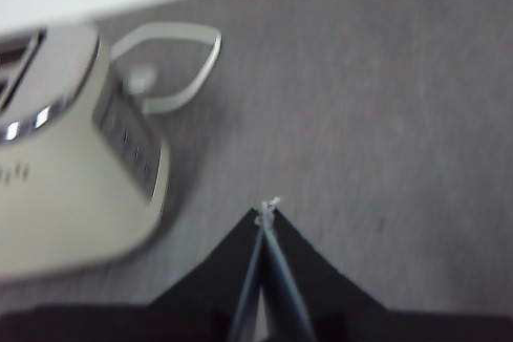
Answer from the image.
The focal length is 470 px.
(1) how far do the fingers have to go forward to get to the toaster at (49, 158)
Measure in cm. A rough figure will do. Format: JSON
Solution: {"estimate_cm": 18}
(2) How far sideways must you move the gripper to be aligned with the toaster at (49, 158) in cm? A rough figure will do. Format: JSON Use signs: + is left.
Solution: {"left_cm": 15}
